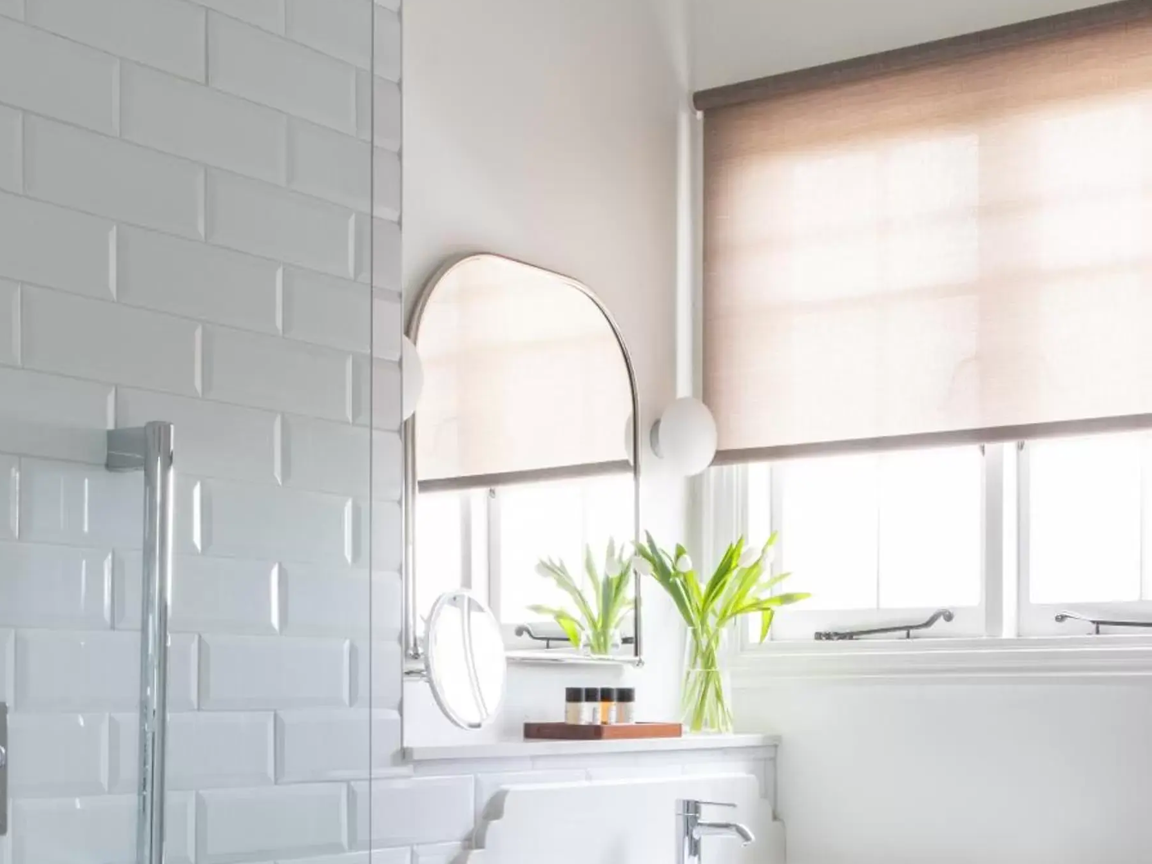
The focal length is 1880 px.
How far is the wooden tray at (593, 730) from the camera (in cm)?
326.0
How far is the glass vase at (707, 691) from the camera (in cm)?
364.8
